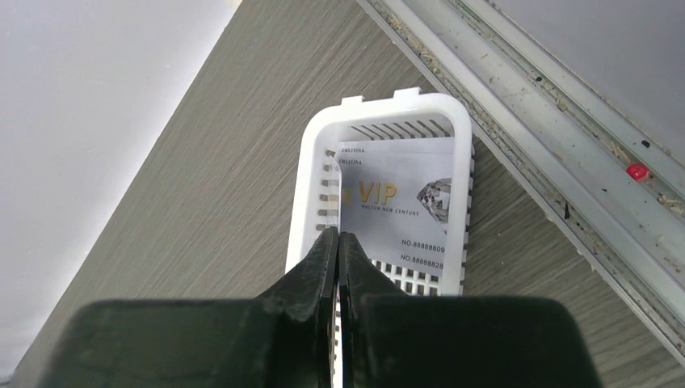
1. What's the range from the camera to the point at x=153, y=117? (in inches) Format: JSON
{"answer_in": 16.9}
2. More than 20 inches between the camera and the point at x=161, y=266? Format: JSON
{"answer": false}
3. Tell me how far it is between the point at x=632, y=338 and the point at x=161, y=266. (in inches) Format: JSON
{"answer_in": 16.4}
4. If I'm looking through this camera, how far away is the point at x=592, y=348? (in inches) Format: JSON
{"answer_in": 6.1}
